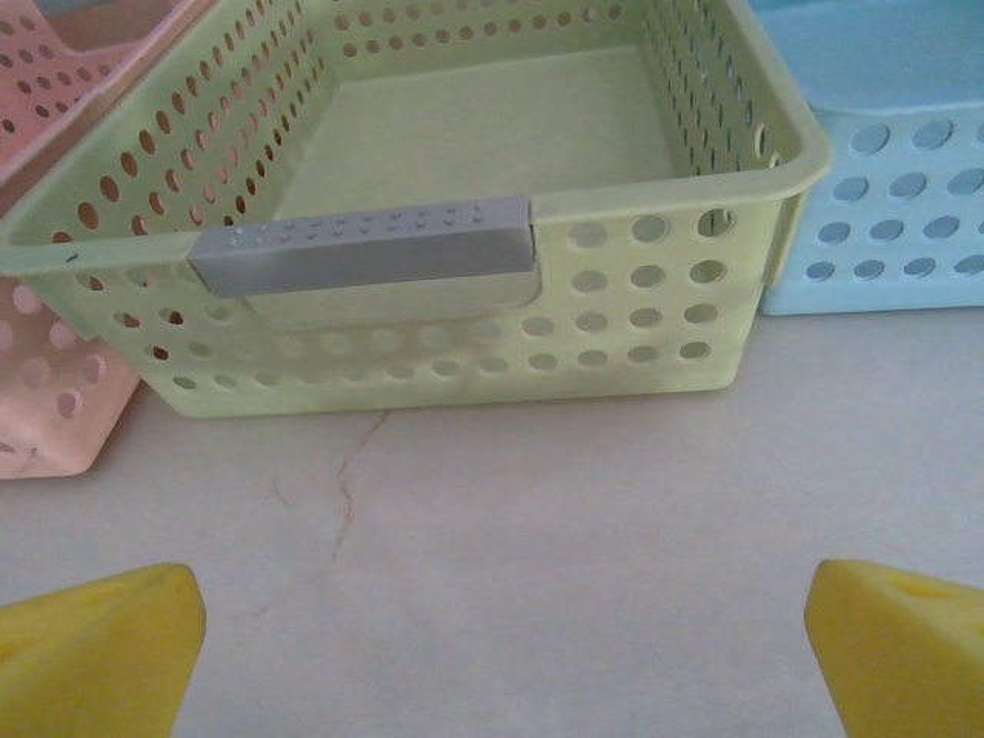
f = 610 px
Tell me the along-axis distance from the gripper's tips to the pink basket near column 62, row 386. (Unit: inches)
I'd say 3.9 inches.

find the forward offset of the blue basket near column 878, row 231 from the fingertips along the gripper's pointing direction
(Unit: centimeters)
That'd be 11.3 centimeters.

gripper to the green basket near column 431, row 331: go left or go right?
Looks like left.

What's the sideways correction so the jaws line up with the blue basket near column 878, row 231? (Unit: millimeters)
Roughly 114 millimeters to the right.

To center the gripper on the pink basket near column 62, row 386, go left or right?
From what I can see, left.

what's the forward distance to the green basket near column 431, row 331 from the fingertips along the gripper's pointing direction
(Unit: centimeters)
Close to 8.8 centimeters.

